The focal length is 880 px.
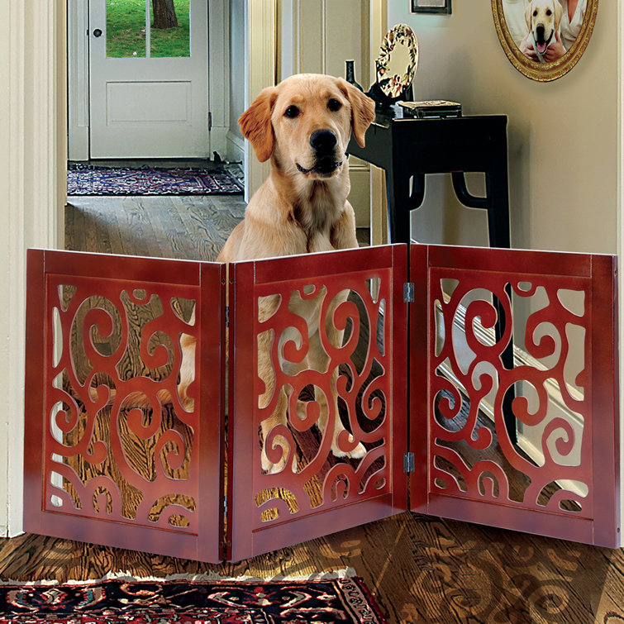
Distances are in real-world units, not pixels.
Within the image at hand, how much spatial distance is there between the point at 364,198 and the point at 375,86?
7.44ft

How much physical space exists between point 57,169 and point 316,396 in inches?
30.2

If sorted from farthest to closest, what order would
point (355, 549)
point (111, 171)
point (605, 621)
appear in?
point (111, 171), point (355, 549), point (605, 621)

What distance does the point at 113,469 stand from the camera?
213 cm

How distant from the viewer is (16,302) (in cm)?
181

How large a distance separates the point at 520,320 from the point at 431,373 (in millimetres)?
701

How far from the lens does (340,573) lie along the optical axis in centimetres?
170

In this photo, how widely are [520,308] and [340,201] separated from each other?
674mm

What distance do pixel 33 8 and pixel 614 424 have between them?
1.43 metres

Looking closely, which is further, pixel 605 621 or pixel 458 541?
pixel 458 541

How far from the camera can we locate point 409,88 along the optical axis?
2885mm

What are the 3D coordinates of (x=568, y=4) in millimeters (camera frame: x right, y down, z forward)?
(616, -739, 2104)

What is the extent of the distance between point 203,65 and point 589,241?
6949 millimetres

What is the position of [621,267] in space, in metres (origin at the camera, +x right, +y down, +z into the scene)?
(0.64, -0.09, 1.81)

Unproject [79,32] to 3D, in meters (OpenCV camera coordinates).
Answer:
(-2.16, -2.60, 8.16)

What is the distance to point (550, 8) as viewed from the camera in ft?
7.16

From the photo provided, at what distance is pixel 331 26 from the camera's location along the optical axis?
16.3ft

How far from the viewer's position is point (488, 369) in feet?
8.96

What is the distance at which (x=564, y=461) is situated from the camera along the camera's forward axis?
2.20m

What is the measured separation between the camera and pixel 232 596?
1604 millimetres

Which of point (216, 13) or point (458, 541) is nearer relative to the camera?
point (458, 541)

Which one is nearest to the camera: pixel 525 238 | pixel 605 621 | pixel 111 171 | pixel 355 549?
pixel 605 621
